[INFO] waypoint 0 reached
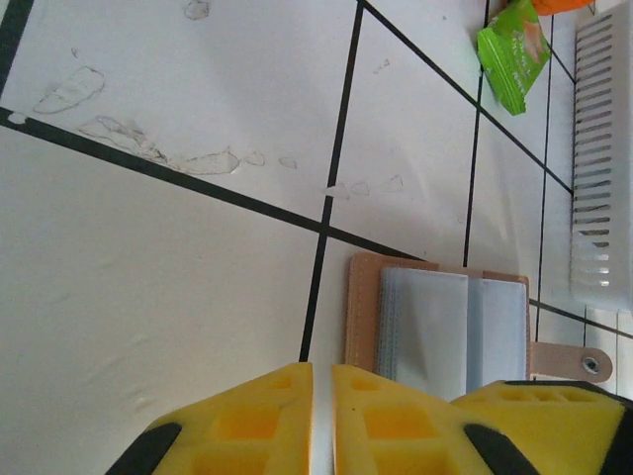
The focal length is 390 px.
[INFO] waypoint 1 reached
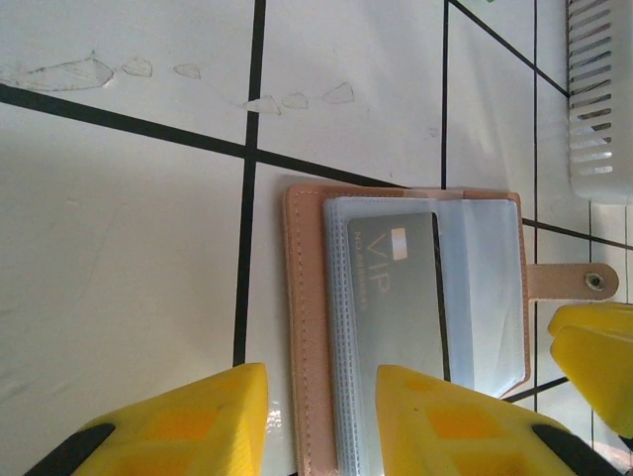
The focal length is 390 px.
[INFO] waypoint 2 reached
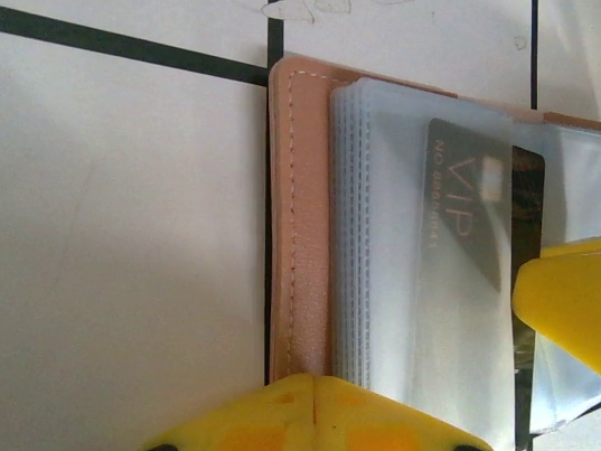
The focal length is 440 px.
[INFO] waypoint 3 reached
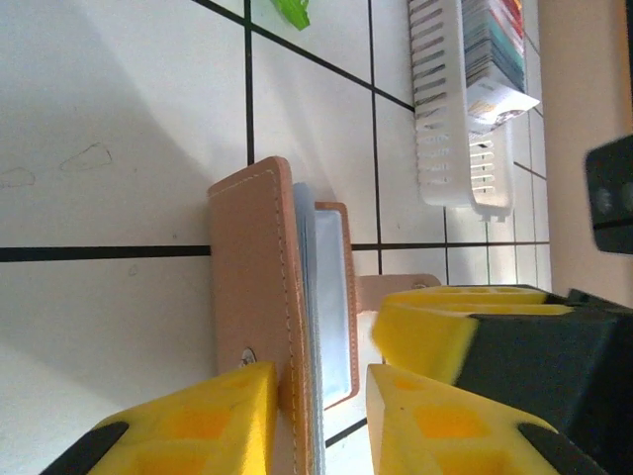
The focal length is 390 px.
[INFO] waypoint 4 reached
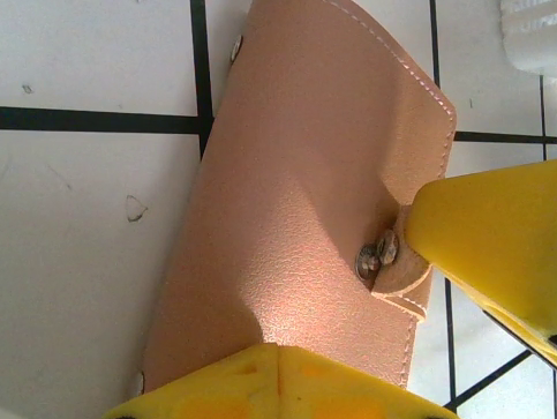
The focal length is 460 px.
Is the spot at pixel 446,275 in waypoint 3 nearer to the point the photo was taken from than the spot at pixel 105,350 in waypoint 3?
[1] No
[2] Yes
[1]
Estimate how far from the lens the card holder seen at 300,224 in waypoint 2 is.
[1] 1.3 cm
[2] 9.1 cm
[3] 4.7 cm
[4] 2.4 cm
[2]
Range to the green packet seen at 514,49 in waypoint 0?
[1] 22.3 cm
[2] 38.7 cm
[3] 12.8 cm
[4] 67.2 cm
[1]
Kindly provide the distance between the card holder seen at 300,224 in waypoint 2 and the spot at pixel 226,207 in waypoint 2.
1.5 cm
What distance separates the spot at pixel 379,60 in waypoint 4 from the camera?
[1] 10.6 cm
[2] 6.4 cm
[1]
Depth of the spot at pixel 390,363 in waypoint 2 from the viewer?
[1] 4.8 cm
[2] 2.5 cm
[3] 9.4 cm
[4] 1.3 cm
[3]
